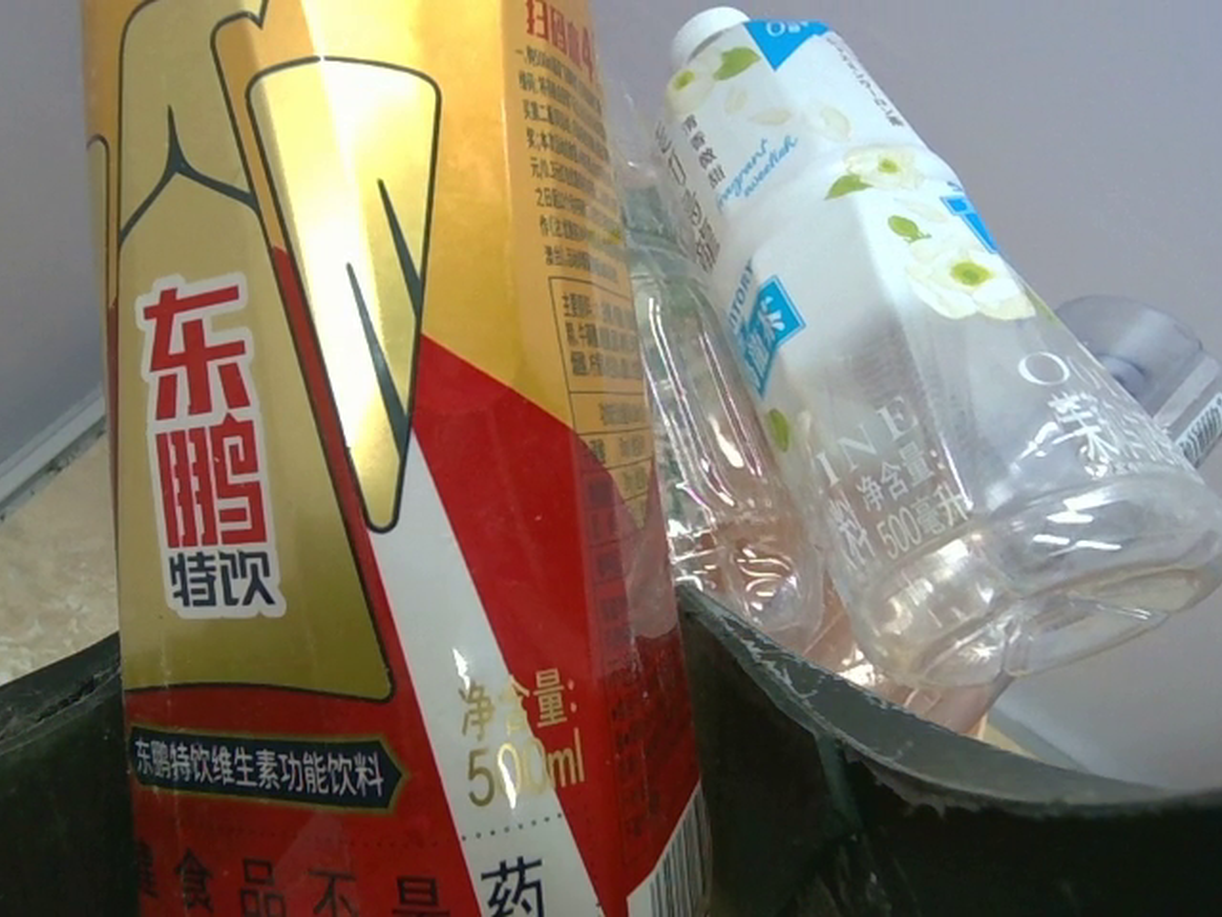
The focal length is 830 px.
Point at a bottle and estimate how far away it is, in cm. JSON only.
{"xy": [1024, 526], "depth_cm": 14.1}
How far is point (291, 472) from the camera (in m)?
0.08
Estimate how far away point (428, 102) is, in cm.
8.2
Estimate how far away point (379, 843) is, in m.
0.07
